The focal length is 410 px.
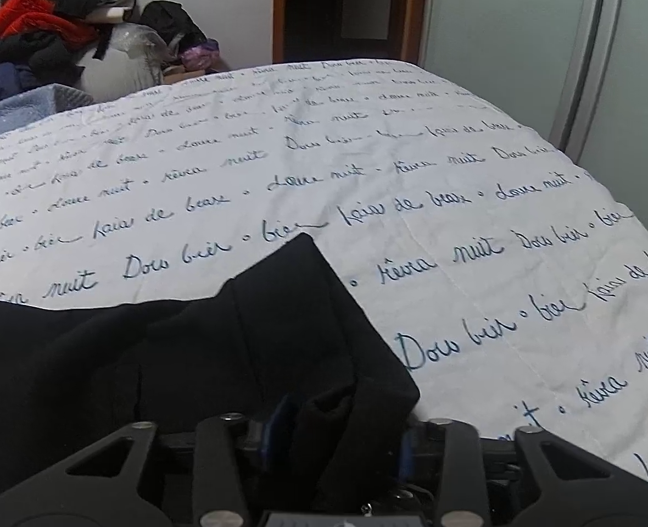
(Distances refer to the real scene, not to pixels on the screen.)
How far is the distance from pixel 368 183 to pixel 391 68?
42.7cm

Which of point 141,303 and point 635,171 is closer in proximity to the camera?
point 141,303

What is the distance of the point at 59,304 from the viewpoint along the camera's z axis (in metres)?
0.252

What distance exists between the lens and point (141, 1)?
1.812m

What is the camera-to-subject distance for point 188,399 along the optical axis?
0.178 meters

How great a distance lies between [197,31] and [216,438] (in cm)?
232.3

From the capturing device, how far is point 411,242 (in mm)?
300

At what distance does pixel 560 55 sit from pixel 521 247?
79.5 cm

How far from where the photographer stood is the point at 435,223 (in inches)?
12.52

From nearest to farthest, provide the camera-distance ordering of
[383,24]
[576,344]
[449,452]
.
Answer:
[449,452], [576,344], [383,24]

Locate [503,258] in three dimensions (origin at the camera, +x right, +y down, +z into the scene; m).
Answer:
(0.135, -0.006, 0.289)

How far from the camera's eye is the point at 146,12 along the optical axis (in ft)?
5.873

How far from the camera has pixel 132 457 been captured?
0.073 meters

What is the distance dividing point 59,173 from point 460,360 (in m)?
0.472

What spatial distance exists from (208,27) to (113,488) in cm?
254.3

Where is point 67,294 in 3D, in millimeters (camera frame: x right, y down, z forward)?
(-190, 18, 259)

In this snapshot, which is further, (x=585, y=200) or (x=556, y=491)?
(x=585, y=200)

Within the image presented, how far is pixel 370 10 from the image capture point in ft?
10.772

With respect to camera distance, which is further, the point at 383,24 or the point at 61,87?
the point at 383,24

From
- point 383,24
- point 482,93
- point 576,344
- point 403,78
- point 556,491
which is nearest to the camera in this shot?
point 556,491

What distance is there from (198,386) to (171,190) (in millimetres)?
234

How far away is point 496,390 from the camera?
0.205 metres

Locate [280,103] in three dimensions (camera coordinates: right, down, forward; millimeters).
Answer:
(-60, -219, 527)
